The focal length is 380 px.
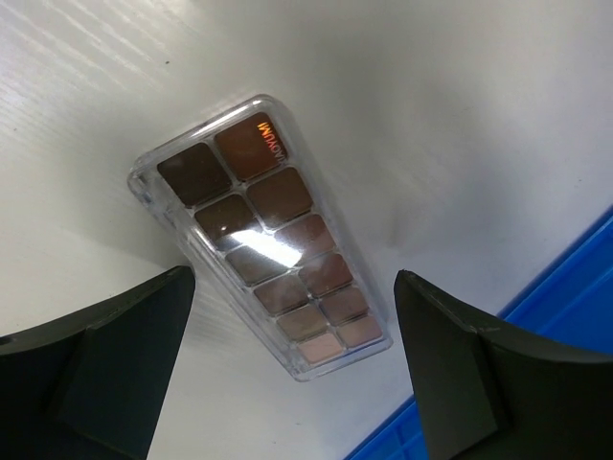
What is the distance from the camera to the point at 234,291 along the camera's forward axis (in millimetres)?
158

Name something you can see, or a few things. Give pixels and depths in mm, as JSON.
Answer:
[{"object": "brownish palette", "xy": [273, 235], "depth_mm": 142}]

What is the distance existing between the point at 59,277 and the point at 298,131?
0.11 metres

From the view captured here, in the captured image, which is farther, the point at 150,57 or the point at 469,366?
the point at 150,57

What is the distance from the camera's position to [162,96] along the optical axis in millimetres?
112

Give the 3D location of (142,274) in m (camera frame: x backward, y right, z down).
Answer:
(-0.147, -0.065, 0.016)

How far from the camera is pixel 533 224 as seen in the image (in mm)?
163

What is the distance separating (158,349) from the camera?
11.8cm

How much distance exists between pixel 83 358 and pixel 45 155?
0.235ft

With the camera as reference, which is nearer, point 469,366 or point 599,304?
point 469,366

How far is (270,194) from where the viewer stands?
0.13 m

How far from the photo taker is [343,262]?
15.3cm

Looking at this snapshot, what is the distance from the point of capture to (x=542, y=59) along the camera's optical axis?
12.3 cm

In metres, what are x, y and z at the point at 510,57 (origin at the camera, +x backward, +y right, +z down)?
(-0.121, 0.066, -0.057)

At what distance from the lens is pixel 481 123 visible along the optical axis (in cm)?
13.2

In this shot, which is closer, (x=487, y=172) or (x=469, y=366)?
(x=469, y=366)

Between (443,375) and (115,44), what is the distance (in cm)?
12.4

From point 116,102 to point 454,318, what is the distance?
112 millimetres
